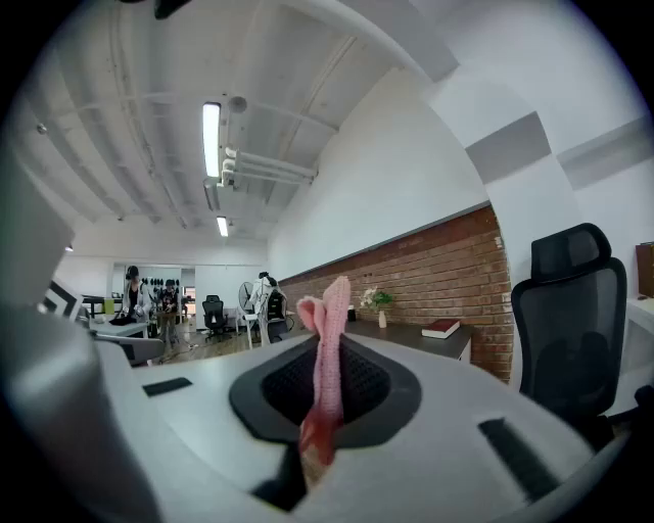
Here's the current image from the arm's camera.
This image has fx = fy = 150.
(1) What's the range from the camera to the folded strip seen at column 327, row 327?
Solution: Estimated at 10 centimeters.
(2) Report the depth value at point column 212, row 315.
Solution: The depth is 319 centimeters.
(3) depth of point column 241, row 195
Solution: Depth: 233 centimeters.
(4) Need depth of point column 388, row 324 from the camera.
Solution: The camera is 115 centimeters from point column 388, row 324.
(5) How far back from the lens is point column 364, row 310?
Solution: Looks like 149 centimeters.
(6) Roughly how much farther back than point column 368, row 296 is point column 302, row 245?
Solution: 138 centimeters farther.
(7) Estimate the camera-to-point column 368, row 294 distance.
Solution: I'd estimate 115 centimeters.
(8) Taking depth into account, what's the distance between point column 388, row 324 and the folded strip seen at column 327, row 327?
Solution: Around 126 centimeters, point to point.
